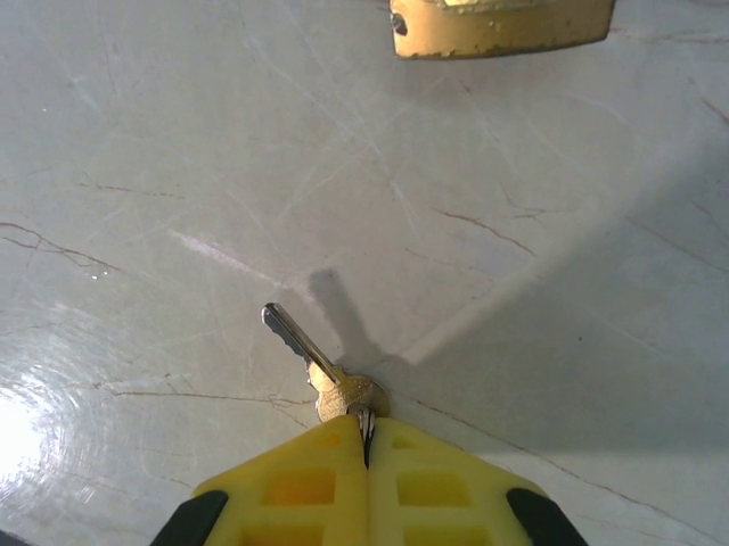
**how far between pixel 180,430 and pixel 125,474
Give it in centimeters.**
2.3

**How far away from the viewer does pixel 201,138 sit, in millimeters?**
84

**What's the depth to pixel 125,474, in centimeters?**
11.2

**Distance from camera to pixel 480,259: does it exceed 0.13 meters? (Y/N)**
N

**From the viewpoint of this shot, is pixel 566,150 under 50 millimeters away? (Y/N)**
N

